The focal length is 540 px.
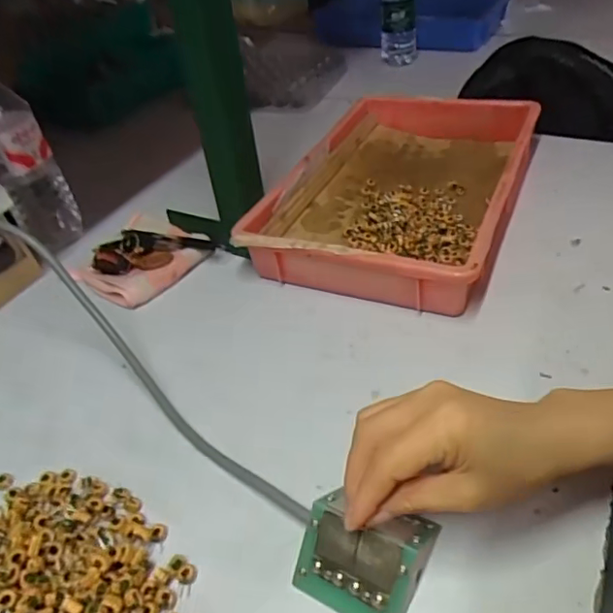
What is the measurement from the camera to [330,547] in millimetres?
330

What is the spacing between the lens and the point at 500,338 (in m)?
0.468

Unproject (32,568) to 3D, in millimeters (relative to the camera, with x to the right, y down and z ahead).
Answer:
(-165, 158, 342)

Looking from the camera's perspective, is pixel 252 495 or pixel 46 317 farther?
pixel 46 317

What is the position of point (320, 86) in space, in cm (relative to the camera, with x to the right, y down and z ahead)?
(2.6, -39.8, 95.8)

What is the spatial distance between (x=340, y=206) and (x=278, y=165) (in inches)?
15.04

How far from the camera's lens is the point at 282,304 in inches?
21.31

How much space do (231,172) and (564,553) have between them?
45.6 centimetres

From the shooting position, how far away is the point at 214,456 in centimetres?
41.8

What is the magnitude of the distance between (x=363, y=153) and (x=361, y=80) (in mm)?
372

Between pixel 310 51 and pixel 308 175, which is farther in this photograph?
pixel 310 51

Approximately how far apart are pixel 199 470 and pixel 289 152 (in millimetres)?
701

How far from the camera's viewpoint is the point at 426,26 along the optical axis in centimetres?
102.0

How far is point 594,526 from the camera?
0.338m

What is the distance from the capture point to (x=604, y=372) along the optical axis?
425mm

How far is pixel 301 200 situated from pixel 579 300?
31.7 centimetres

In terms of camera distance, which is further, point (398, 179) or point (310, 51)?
point (310, 51)

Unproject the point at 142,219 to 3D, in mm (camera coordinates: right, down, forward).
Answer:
(-199, -106, 660)

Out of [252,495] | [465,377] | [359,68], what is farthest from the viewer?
[359,68]

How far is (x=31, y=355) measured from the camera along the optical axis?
534 millimetres

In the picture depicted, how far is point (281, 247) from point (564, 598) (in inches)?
13.67

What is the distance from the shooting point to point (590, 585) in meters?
0.315

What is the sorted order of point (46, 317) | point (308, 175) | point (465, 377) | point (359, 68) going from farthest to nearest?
point (359, 68) > point (308, 175) > point (46, 317) > point (465, 377)
